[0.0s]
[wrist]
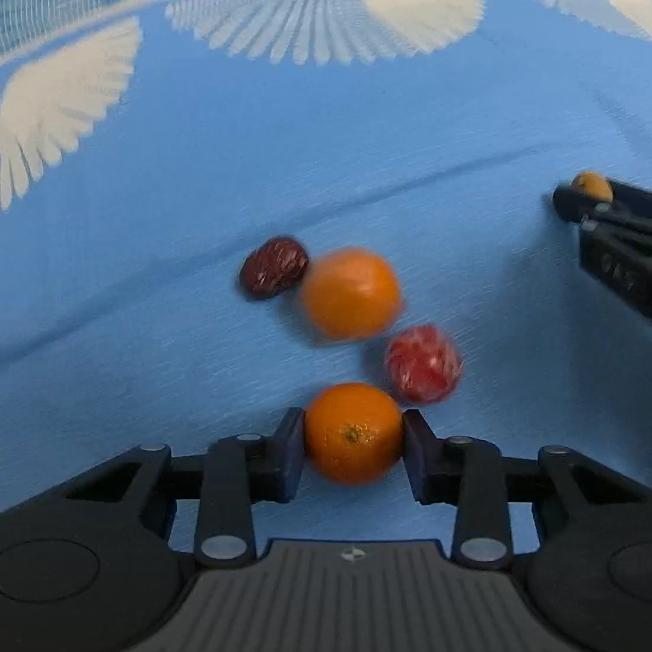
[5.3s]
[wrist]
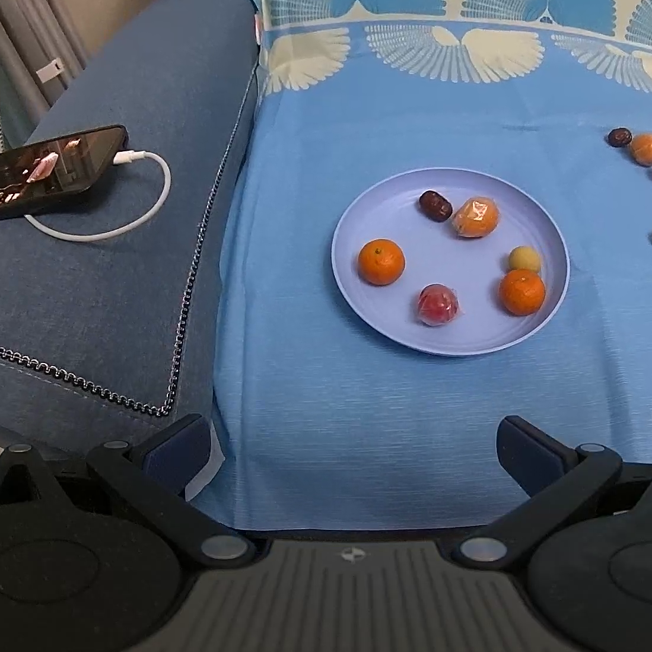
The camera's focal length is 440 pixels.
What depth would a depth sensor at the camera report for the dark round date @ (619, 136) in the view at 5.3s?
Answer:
It's roughly 0.426 m from the lens.
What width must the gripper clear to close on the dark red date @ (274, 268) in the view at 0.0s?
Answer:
My estimate is 0.022 m.
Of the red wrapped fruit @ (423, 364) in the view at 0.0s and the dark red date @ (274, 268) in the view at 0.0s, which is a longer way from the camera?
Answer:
The dark red date is more distant.
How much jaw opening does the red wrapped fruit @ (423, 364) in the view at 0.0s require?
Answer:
Somewhere near 0.026 m.
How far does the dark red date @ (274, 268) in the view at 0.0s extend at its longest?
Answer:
That's around 0.032 m.
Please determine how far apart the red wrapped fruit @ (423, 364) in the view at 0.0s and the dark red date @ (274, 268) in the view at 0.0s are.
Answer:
Somewhere around 0.072 m.
